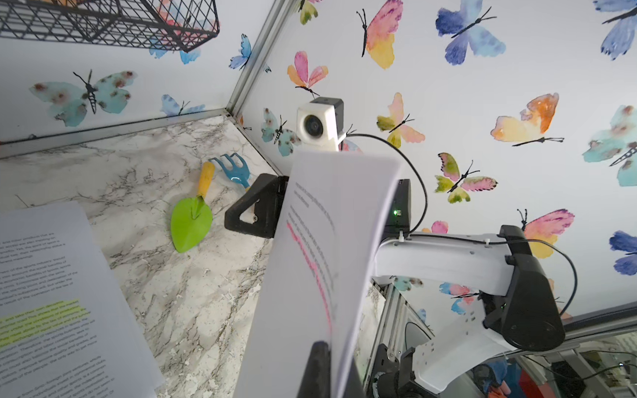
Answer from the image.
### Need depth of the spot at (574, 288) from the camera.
57.3 centimetres

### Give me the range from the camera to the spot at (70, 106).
43.6 centimetres

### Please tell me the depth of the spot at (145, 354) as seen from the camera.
34.3 centimetres

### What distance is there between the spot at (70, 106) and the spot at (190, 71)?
23.3 centimetres

